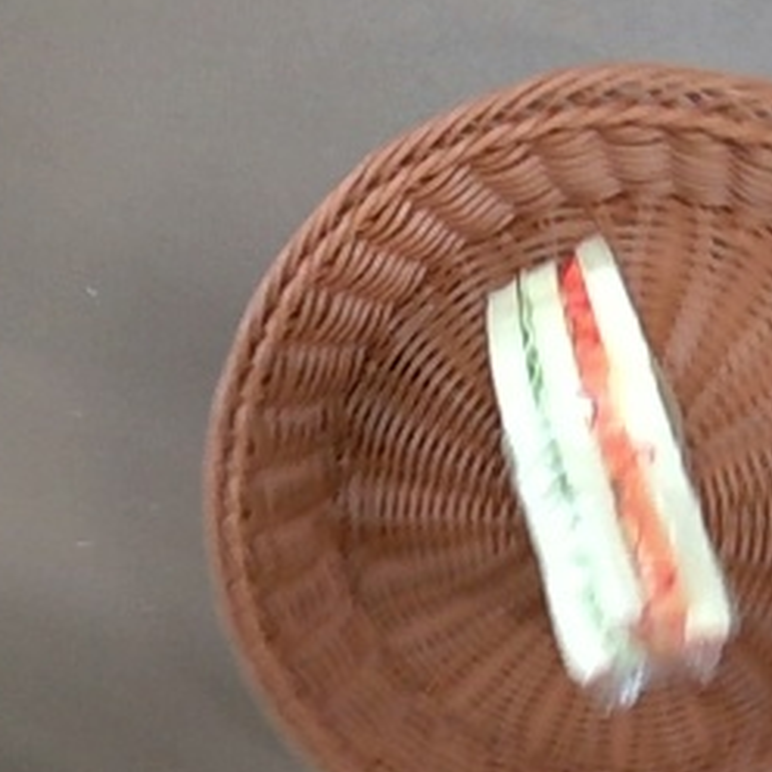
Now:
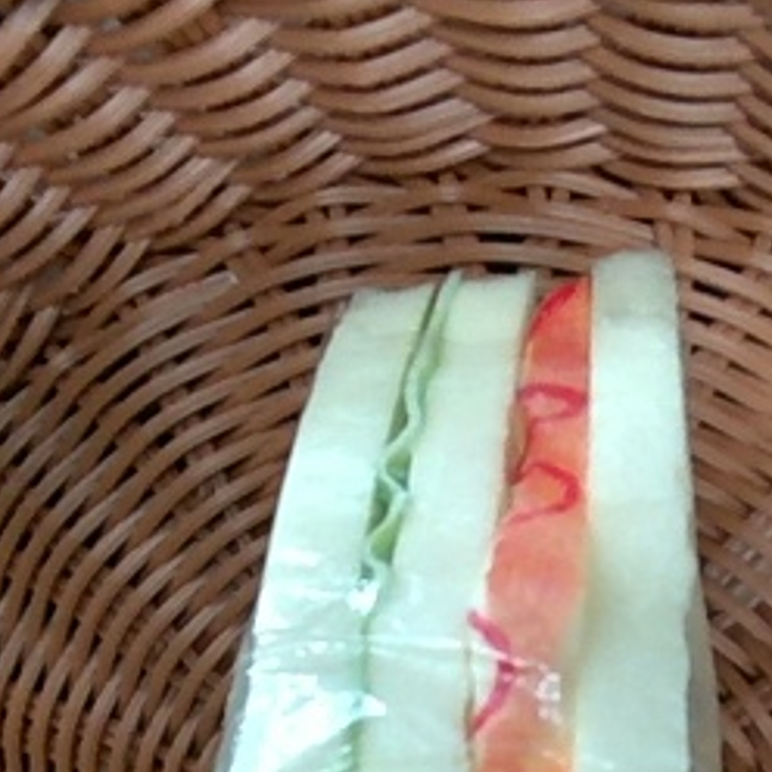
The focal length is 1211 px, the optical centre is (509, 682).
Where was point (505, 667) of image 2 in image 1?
[592, 402]
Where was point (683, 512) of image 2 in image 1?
[635, 331]
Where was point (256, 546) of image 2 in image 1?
[475, 413]
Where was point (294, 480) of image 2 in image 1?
[497, 371]
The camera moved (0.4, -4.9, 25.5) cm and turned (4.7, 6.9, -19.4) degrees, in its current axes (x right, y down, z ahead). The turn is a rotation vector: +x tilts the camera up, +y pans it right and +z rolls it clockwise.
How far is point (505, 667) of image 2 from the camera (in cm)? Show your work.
In image 1: (592, 402)
Lens distortion: small
Corrected for the turn = (592, 402) rotated by (-4.7, -6.9, 19.4) degrees = (519, 523)
Shift in y = 523 − 667 = -144 px
Pixels from centre = 523 − 682 = -159 px
Depth = (focal length × move down − pixels from centre × move ahead) / shift = (1211 × (-4.9) − (-159) × 25.5) / (-144) = (-5933.9 − (-4054.5)) / (-144) = -1879.4 / (-144) = 13.1 cm
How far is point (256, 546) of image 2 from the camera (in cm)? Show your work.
In image 1: (475, 413)
Lens distortion: small
Corrected for the turn = (475, 413) rotated by (-4.7, -6.9, 19.4) degrees = (407, 492)
Shift in x = 407 − 256 = 151 px
Pixels from centre = 407 − 509 = -102 px
Depth = (focal length × move right − pixels from centre × move ahead) / shift = (1211 × 0.4 − (-102) × 25.5) / 151 = (484.4 − (-2601)) / 151 = 3085.4 / 151 = 20.4 cm
